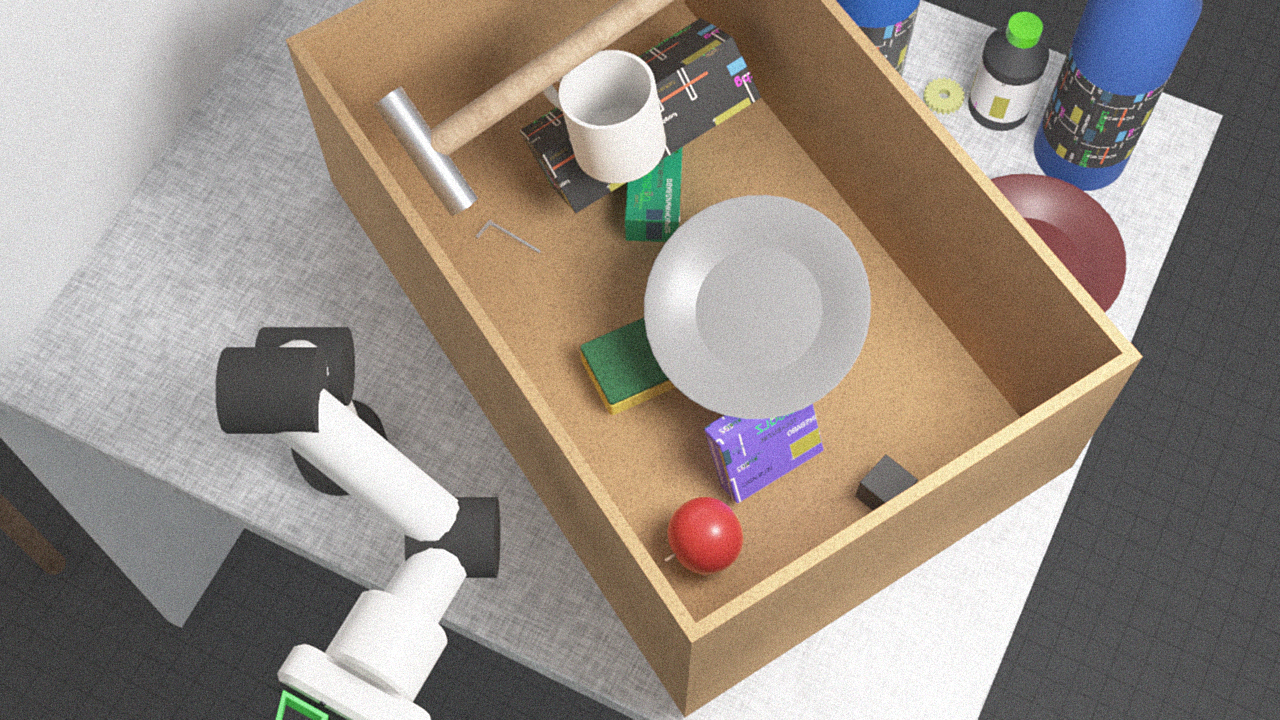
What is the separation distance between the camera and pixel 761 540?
1384mm

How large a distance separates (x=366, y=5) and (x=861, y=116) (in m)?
0.43

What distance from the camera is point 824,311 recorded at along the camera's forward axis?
1370mm

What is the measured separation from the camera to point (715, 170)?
1542 millimetres

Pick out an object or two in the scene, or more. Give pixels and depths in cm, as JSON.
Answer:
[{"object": "hammer", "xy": [500, 101], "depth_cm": 134.2}, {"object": "gear", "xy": [940, 102], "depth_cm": 156.9}]

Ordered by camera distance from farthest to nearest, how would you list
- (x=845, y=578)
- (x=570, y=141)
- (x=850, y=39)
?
1. (x=570, y=141)
2. (x=850, y=39)
3. (x=845, y=578)

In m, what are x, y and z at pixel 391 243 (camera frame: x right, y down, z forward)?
(-0.212, -0.100, 1.405)

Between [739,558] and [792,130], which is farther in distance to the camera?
[792,130]

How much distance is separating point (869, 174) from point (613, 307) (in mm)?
256

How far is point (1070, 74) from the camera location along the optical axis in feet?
4.67

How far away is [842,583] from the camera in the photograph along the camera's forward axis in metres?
1.25

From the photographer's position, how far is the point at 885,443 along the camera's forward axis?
142.2cm

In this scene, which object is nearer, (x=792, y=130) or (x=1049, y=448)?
(x=1049, y=448)

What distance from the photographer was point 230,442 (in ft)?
4.68

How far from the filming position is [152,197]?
153.4 centimetres

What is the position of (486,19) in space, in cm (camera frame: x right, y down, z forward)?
(-13.6, -30.2, 145.9)

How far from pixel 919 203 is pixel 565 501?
0.40 m

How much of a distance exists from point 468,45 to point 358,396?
0.33m
